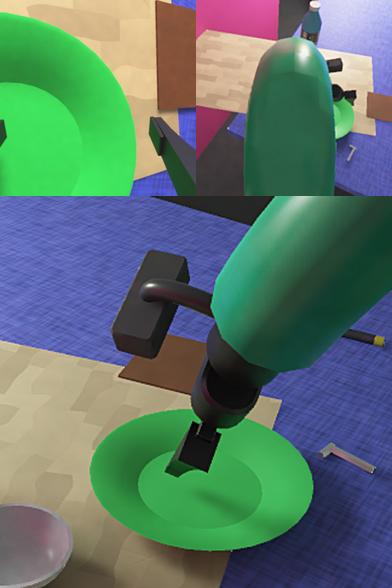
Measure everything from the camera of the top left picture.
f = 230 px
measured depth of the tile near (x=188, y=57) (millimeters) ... 220
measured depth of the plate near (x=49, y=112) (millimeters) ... 152
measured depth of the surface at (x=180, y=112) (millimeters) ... 219
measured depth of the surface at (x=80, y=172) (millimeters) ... 162
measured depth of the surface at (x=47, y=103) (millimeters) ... 151
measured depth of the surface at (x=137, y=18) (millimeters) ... 193
